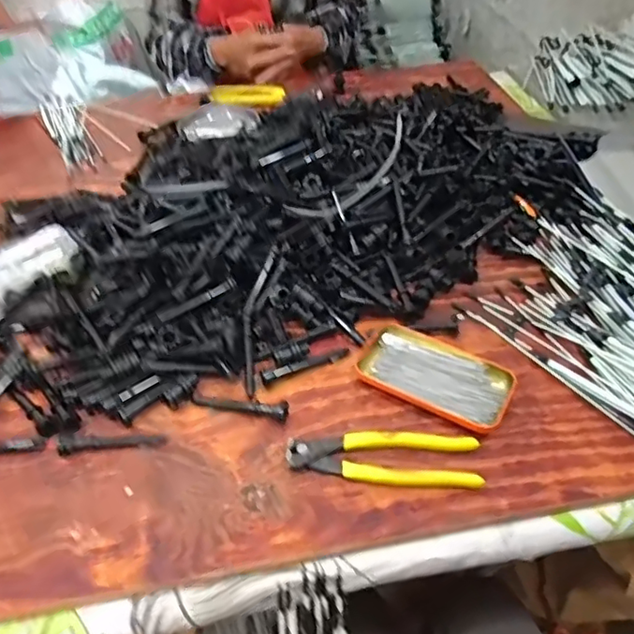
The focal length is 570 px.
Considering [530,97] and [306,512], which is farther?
[530,97]

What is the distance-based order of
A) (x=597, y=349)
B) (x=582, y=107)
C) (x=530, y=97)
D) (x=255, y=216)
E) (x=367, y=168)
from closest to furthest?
(x=597, y=349)
(x=255, y=216)
(x=367, y=168)
(x=582, y=107)
(x=530, y=97)

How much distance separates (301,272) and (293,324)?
6.2 cm

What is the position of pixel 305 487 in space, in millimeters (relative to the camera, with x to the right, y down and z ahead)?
(-10, 148, 501)

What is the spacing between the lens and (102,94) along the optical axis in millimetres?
1309

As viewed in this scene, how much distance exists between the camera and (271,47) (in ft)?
3.883

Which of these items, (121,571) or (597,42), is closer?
(121,571)

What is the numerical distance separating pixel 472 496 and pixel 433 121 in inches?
21.57

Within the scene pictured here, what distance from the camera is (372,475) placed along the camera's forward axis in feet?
1.630

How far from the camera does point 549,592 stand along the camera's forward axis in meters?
0.793

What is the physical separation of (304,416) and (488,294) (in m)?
0.263

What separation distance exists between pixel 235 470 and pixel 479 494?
21.2cm

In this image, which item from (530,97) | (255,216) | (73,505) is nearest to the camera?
(73,505)

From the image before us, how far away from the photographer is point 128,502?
49.8 cm

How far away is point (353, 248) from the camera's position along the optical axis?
2.275 ft

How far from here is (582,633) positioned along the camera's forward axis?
0.845m

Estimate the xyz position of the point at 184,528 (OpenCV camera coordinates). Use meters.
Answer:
(-0.110, 0.175, 0.476)

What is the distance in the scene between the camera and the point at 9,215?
0.810 m

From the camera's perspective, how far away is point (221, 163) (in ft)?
2.652

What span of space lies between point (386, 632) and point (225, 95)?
0.918 metres

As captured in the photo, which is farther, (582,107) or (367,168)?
(582,107)

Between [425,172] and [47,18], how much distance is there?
1300 mm

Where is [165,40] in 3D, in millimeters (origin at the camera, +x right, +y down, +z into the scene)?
(-352, -641, 1314)
